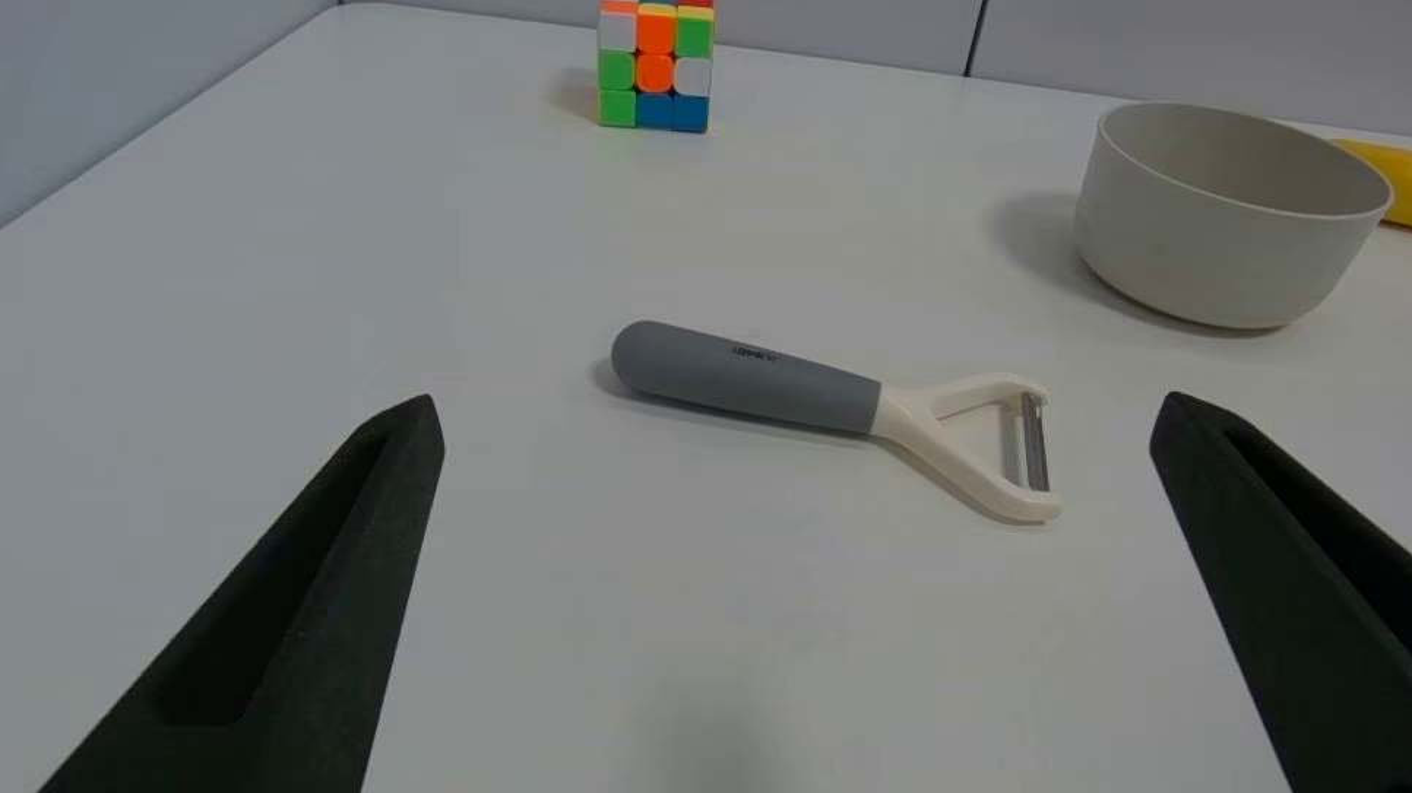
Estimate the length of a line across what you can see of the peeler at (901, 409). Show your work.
Real size ~ 13.7 cm
Edges: (643, 320), (1045, 459)
Size in pixels = sqrt((1045 - 643)**2 + (459 - 320)**2) = 425 px
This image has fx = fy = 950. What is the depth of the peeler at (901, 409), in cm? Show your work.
Depth = focal length * real size / size in pixels = 950 * 13.7 / 425 = 30.6 cm
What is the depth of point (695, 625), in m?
0.239
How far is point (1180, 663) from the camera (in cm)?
24.5
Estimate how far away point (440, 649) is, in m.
0.226
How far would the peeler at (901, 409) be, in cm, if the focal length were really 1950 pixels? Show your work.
Depth = focal length * real size / size in pixels = 1950 * 13.7 / 425 = 62.9 cm
